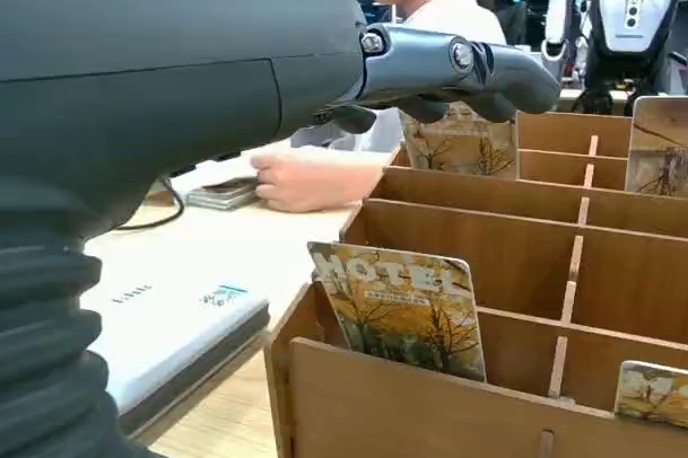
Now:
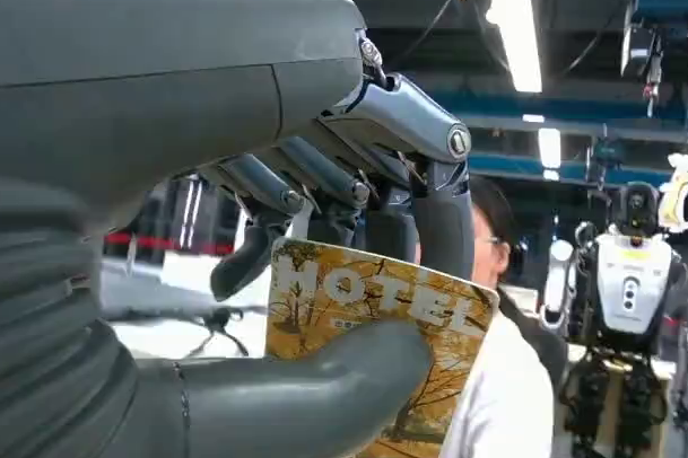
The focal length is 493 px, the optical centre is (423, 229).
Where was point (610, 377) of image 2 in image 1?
[613, 105]
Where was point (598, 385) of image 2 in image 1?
[600, 111]
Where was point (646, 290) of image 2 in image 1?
[651, 2]
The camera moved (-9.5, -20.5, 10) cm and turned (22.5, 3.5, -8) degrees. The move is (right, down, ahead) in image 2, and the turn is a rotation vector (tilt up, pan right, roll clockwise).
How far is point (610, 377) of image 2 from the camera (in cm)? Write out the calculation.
In image 1: (613, 105)
Lens distortion: small
Corrected for the turn = (613, 105) rotated by (-22.5, -3.5, 8) degrees = (579, 326)
Parallax in y = 326 - 377 = -51 px
Pixels from centre = 326 - 229 = 97 px
Depth = (focal length * move down - pixels from centre * move ahead) / parallax = (493 * (-20.5) - 97 * 10) / (-51) = (-10106.5 - 970) / (-51) = -11076.5 / (-51) = 217.2 cm
